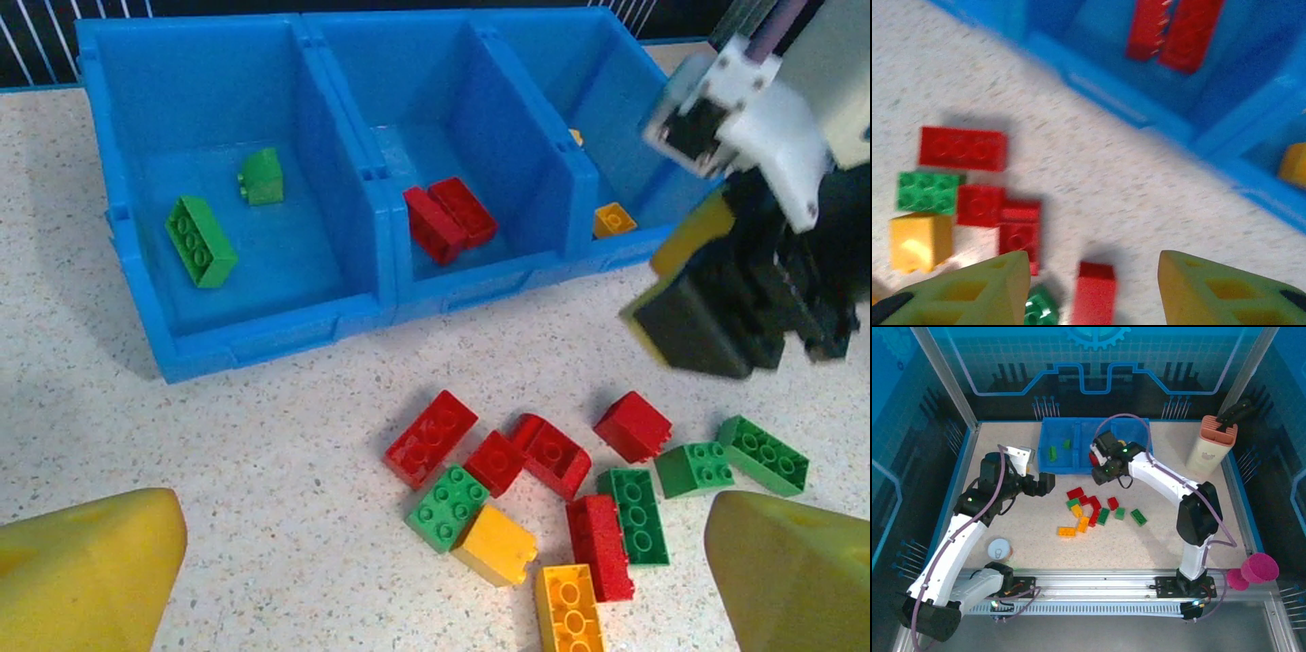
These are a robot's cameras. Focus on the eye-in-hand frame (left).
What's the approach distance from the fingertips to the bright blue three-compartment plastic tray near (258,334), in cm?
22.1 cm.
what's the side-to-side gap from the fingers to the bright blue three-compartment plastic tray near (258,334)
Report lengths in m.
Left: 0.116 m.
